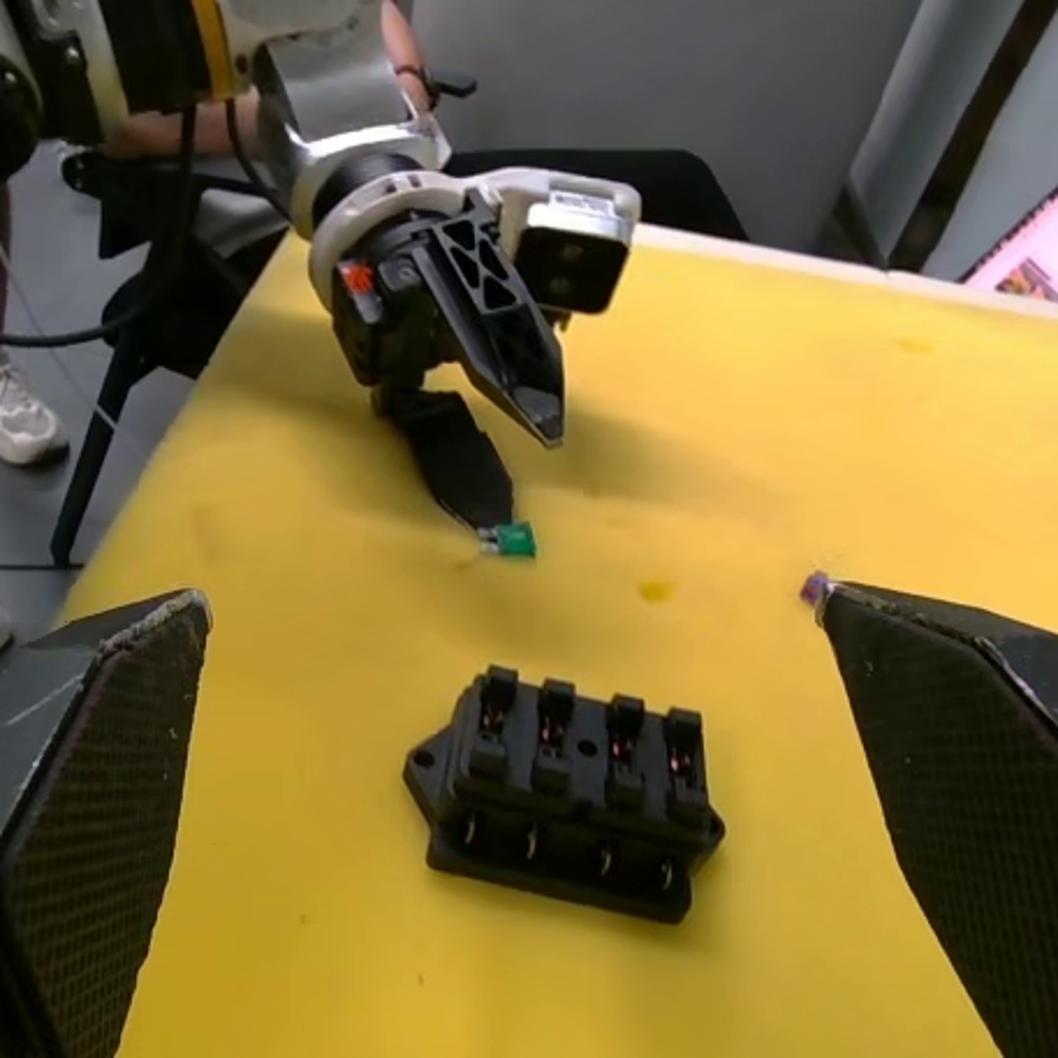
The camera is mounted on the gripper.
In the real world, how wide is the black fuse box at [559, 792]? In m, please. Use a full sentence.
In reality, the black fuse box at [559, 792] is 0.048 m wide.

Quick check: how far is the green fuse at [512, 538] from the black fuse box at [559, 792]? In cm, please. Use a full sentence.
The green fuse at [512, 538] and the black fuse box at [559, 792] sit about 12.5 cm from each other.

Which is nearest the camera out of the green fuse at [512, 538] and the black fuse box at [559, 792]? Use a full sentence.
Looking at the green fuse at [512, 538] and the black fuse box at [559, 792], the camera sits closer to the black fuse box.

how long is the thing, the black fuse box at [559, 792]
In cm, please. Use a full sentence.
At its longest, the black fuse box at [559, 792] measures roughly 8.1 cm.

